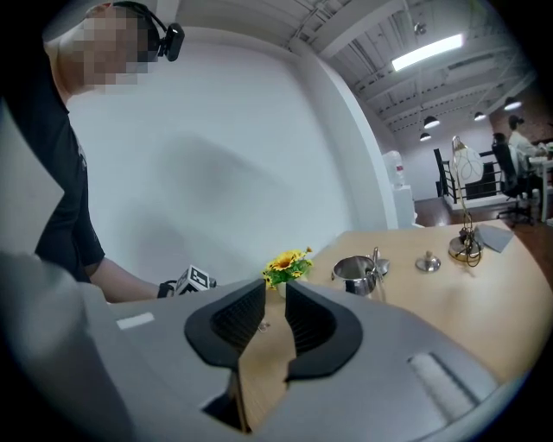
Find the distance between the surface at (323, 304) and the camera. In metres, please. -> 0.066 m
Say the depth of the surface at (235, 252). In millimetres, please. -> 527 mm
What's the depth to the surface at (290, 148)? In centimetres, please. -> 74.1 cm
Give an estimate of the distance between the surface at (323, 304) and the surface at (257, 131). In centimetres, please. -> 78.6 cm
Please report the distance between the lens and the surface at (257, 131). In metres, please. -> 0.634 m
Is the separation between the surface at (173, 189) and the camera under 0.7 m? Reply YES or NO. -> YES
